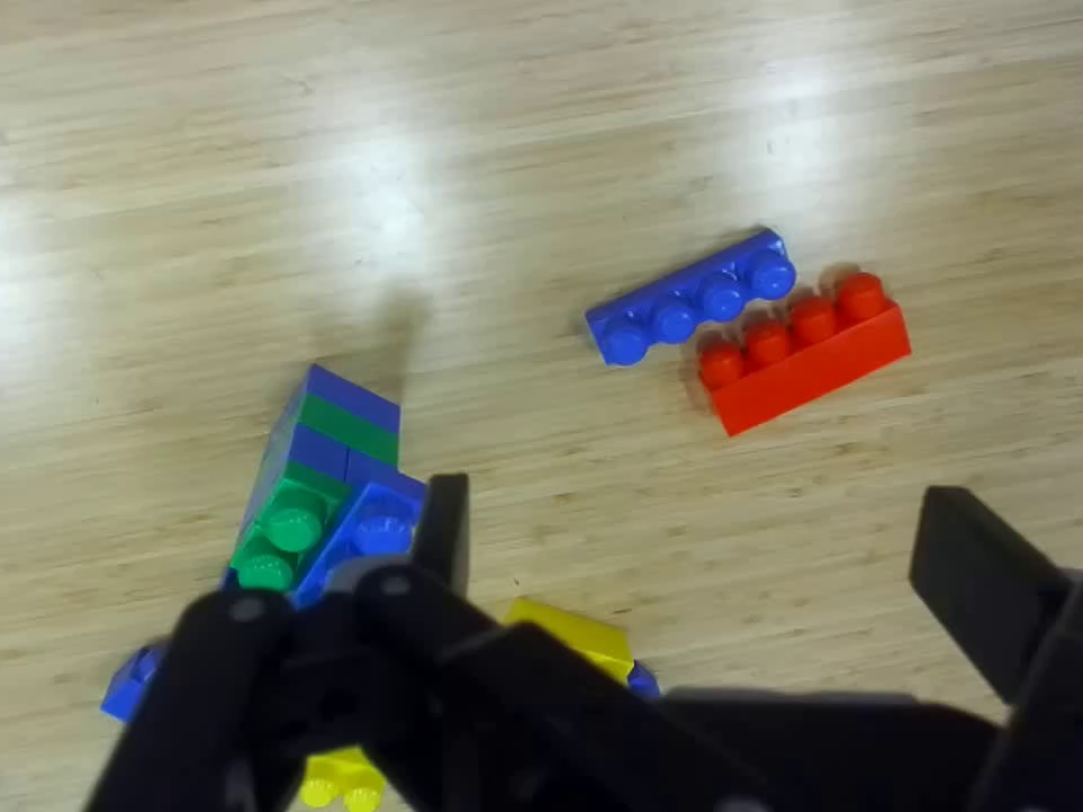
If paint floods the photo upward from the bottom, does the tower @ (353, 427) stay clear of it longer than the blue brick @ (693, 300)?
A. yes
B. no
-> B
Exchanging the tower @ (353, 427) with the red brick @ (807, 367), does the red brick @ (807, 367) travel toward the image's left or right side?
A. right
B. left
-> B
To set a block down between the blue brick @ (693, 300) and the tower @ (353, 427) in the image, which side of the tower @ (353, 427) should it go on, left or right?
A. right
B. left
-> A
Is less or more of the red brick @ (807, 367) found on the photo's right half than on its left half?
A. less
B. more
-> B
